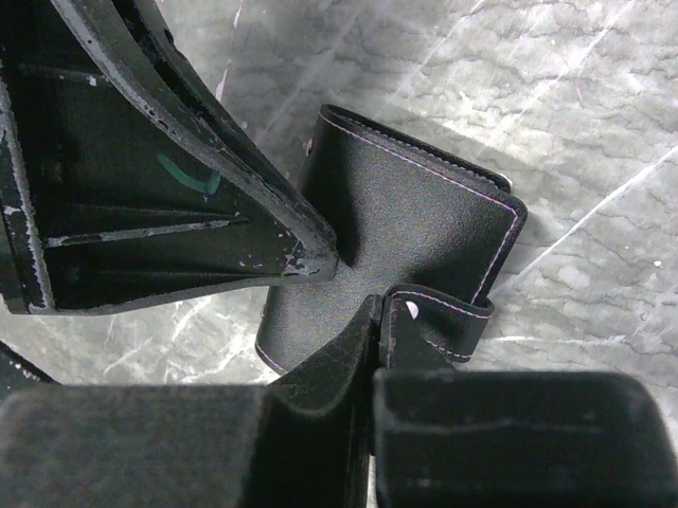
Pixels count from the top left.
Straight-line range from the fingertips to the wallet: 3.3 centimetres.
